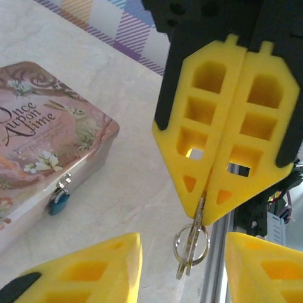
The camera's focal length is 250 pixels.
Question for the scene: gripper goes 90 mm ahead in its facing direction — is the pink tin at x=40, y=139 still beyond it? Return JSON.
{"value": true}

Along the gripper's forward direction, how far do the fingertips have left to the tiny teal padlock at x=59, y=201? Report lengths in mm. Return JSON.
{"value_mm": 179}

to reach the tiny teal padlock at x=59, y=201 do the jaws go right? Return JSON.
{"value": false}

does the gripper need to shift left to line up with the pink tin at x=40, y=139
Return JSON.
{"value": true}

